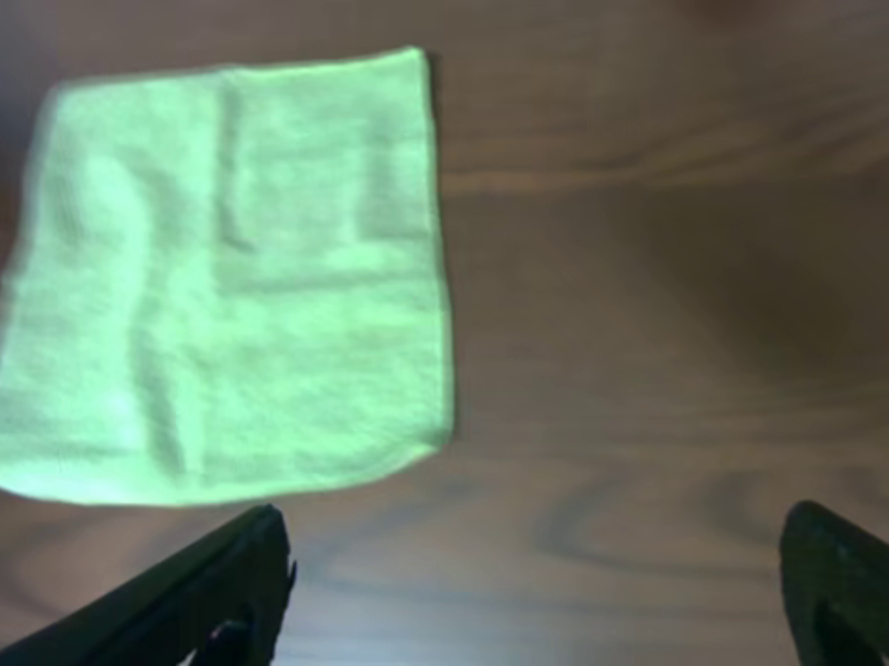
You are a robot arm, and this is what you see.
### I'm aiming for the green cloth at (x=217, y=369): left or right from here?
left

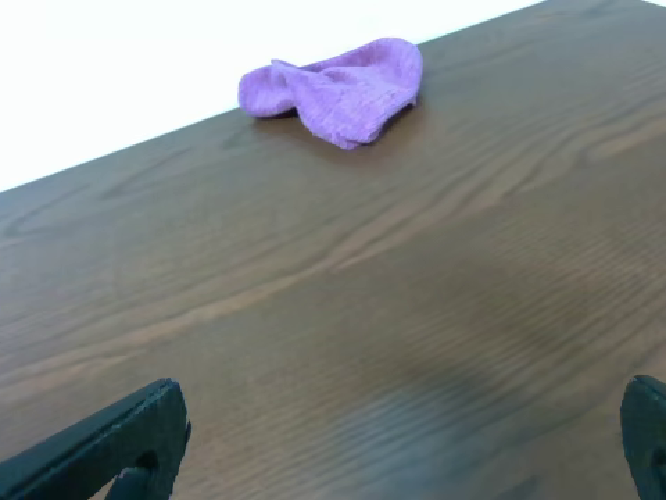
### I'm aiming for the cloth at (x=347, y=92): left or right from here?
left

